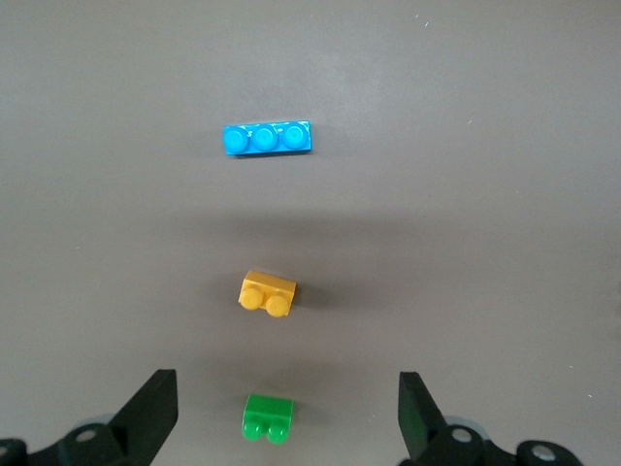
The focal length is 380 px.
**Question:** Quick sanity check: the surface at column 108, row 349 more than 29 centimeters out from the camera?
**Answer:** Yes

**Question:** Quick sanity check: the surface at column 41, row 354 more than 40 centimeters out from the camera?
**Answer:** Yes

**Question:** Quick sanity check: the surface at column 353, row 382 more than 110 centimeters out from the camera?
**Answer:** No

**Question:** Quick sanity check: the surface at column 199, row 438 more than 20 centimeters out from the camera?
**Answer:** Yes

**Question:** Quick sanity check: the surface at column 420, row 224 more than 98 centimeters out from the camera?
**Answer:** No

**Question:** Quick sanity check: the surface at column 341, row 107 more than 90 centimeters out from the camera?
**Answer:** No

